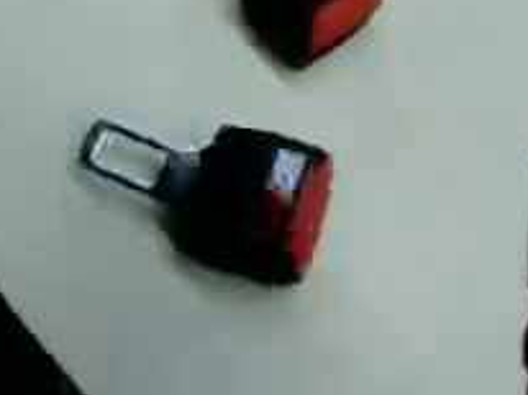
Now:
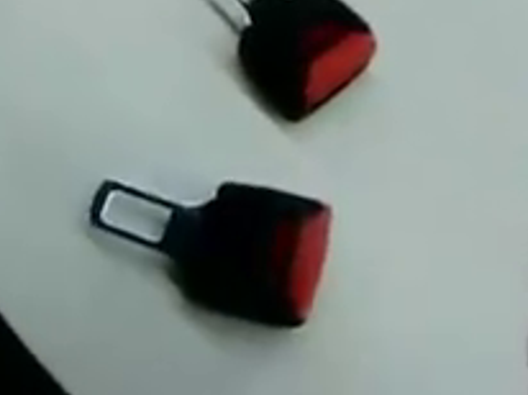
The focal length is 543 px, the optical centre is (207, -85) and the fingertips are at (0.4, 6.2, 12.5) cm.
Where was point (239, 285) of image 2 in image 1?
[234, 238]
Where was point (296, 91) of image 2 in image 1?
[299, 38]
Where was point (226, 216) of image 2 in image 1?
[223, 162]
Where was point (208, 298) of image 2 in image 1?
[201, 251]
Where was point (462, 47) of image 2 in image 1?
[462, 14]
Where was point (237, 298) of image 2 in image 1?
[231, 252]
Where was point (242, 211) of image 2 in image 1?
[239, 158]
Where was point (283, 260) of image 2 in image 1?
[282, 212]
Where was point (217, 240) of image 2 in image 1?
[212, 187]
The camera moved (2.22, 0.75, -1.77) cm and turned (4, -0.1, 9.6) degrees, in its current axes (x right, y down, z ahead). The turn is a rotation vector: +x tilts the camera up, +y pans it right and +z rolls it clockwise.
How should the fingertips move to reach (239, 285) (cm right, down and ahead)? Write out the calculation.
In image 1: (234, 238)
Lens distortion: too large to triangulate
Depth by eye ~ 15.8 cm
Right of the camera ~ 1.1 cm
Down from the camera ~ 13.0 cm
Offset = (right, down, depth) - fingertips = (1.1, 13.0, 15.8) - (0.4, 6.2, 12.5) = (0.7, 6.8, 3.3) cm
Between the fingers? no
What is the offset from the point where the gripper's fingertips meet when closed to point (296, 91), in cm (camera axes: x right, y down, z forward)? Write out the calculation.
In image 1: (299, 38)
Lens distortion: too large to triangulate
Depth by eye ~ 21.6 cm
Right of the camera ~ 3.7 cm
Down from the camera ~ 7.3 cm
Offset = (right, down, depth) - fingertips = (3.7, 7.3, 21.6) - (0.4, 6.2, 12.5) = (3.3, 1.1, 9.1) cm
Between the fingers? no
